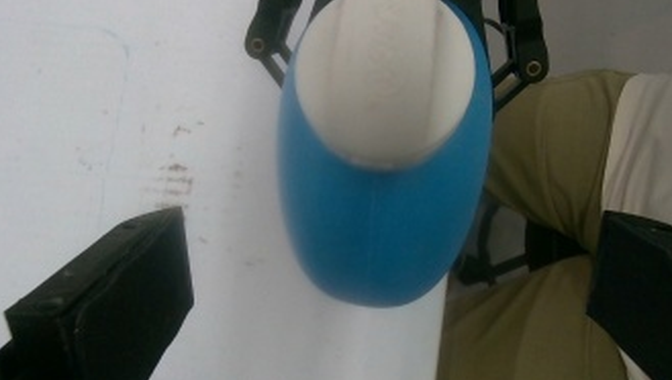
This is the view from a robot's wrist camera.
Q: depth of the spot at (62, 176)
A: Depth: 392 mm.
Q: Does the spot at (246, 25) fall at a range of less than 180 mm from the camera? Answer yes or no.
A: no
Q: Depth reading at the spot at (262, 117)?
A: Somewhere near 388 mm.
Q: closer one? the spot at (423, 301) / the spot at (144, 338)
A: It's the spot at (144, 338).
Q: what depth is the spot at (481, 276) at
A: Depth: 898 mm.
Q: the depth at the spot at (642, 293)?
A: I'd estimate 79 mm.
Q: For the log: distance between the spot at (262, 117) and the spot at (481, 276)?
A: About 669 mm, straight-line.
